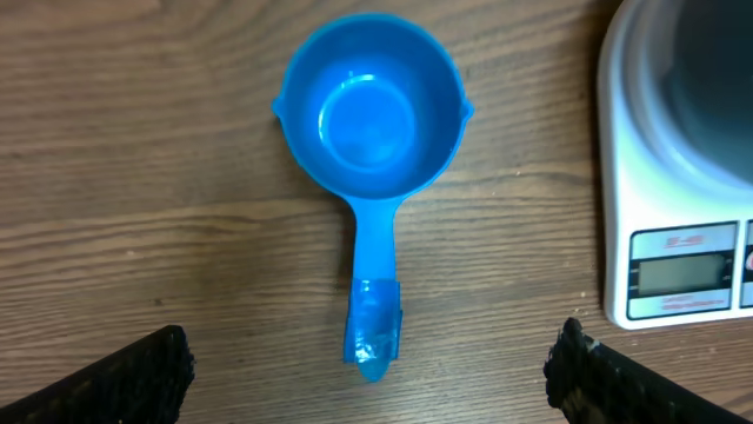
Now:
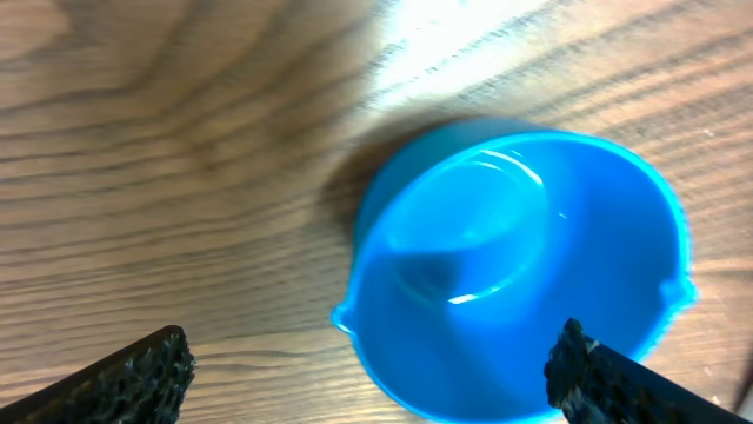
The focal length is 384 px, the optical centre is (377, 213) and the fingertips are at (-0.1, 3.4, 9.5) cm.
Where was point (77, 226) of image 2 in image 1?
[131, 113]
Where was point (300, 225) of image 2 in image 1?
[266, 120]
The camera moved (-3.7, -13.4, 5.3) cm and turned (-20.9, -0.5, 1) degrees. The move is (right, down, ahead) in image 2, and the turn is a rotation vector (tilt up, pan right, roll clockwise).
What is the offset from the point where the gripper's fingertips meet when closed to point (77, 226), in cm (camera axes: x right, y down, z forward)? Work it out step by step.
Match in image 1: (131, 113)
Lens distortion: small
Corrected for the turn = (131, 113) rotated by (20.9, 0.5, -1) degrees = (87, -54)
Shift in y = -54 - 226 = -280 px
Pixels from centre = -54 - 213 = -267 px
Depth = (focal length · move down - pixels from centre · move ahead) / shift = (384 · (-13.4) - (-267) · 5.3) / (-280) = (-5145.6 - (-1415.1)) / (-280) = -3730.5 / (-280) = 13.3 cm
Right of the camera ≈ -10.6 cm
Down from the camera ≈ 0.5 cm
From the fingertips = (right, down, depth) - fingertips = (-10.6, 0.5, 13.3) - (-0.1, 3.4, 9.5) = (-10.5, -2.9, 3.8) cm
If I closed now, would that point be between the fingertips? no
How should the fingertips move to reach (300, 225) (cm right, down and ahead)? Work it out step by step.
Match in image 1: (266, 120)
Lens distortion: small
Corrected for the turn = (266, 120) rotated by (20.9, 0.5, -1) degrees = (247, -48)
Shift in y = -48 - 225 = -273 px
Pixels from centre = -48 - 213 = -261 px
Depth = (focal length · move down - pixels from centre · move ahead) / shift = (384 · (-13.4) - (-261) · 5.3) / (-273) = (-5145.6 - (-1383.3)) / (-273) = -3762.3 / (-273) = 13.8 cm
Right of the camera = (x - centre x) · depth / focal length = (300 - 377) · 13.8 / 384 = -2.8 cm
Down from the camera = (y - centre y) · depth / focal length = (225 - 213) · 13.8 / 384 = 0.4 cm
From the fingertips = (right, down, depth) - fingertips = (-2.8, 0.4, 13.8) - (-0.1, 3.4, 9.5) = (-2.7, -3.0, 4.3) cm
If I closed now, would that point be between the fingertips? no
